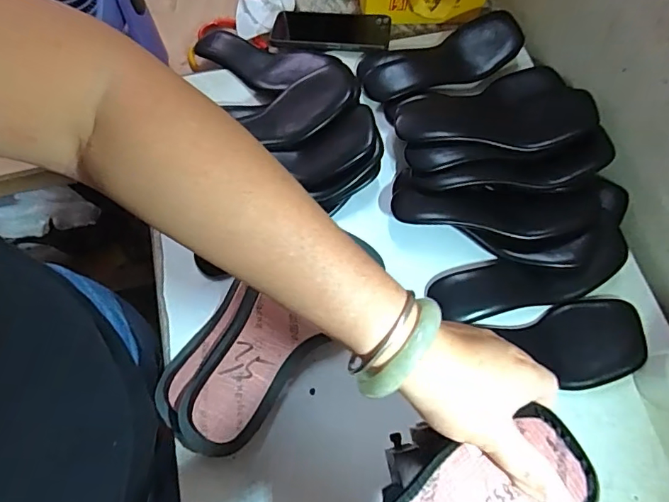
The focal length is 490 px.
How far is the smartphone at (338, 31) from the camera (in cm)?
67.2
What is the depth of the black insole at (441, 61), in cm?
62.8
